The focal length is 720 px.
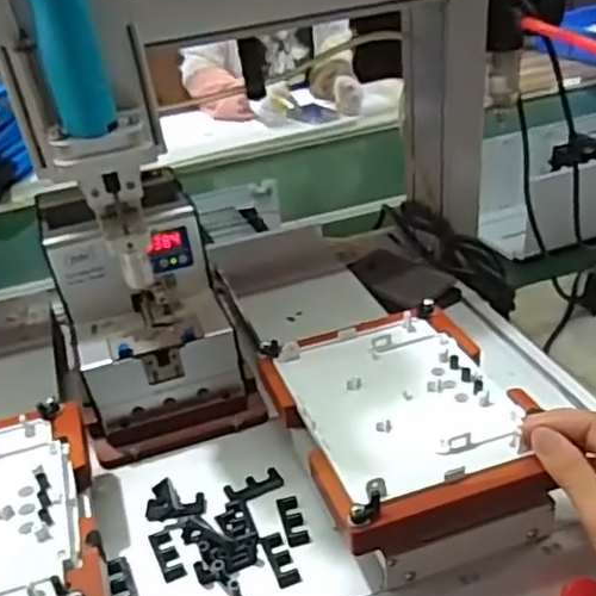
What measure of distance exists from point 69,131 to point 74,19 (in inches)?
2.50

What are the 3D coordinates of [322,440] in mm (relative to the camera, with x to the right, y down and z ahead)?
(17, 96, 471)

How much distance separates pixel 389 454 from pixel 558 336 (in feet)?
1.76

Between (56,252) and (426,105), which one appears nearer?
(56,252)

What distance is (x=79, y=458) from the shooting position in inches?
19.50

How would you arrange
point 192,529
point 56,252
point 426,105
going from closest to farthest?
1. point 192,529
2. point 56,252
3. point 426,105

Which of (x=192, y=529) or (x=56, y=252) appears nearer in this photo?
(x=192, y=529)

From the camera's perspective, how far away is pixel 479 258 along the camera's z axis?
745 mm

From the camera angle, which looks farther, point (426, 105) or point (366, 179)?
point (366, 179)

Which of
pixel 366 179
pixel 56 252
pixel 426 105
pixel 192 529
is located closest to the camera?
pixel 192 529

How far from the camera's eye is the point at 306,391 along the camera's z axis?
0.52 m

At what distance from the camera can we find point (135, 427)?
58.6cm

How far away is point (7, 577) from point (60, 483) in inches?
3.11

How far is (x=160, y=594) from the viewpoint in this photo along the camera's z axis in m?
0.45

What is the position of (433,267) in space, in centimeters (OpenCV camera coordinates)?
(14.4, -2.6, 78.2)

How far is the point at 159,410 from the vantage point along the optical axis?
1.945ft

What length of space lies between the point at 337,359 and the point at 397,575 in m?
0.18

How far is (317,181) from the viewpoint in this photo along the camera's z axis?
7.239 ft

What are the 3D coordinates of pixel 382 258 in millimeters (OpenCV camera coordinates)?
(92, -37, 806)

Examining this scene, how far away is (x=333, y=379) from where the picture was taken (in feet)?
1.75

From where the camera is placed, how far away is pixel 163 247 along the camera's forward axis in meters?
0.62

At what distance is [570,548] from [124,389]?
35.5cm

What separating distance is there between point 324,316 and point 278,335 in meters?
0.05
